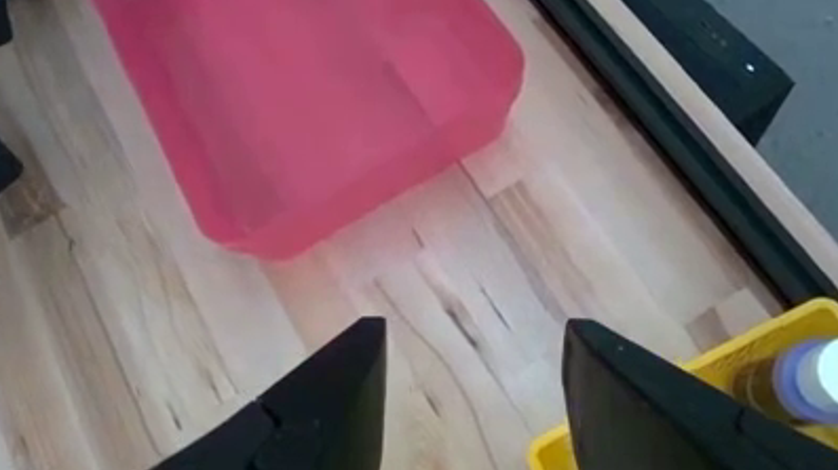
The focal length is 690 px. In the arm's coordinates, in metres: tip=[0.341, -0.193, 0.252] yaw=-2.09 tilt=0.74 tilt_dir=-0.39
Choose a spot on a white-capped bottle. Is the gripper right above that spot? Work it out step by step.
White-capped bottle: at (834, 378)
Going straight down, the gripper lands at: (496, 450)
Error right in the image ≈ 0.126 m
Error up in the image ≈ 0.018 m
Image right, in the arm's axes = (cos(yaw), sin(yaw)) = (cos(-2.09), sin(-2.09)) = (-0.496, -0.868)
Image up, in the arm's axes = (-sin(yaw), cos(yaw)) = (0.868, -0.496)
Move = error right × image right + error up × image up = 0.126 × (-0.496, -0.868) + 0.018 × (0.868, -0.496) = (-0.047, -0.118) m
Target = tip + move = (0.341, -0.193) + (-0.047, -0.118) = (0.294, -0.311) m
Distance to move = √((-0.047)² + (-0.118)²) = 0.127 m
Lined up (within 0.02 m)? 0.127 ≥ 0.02, so no
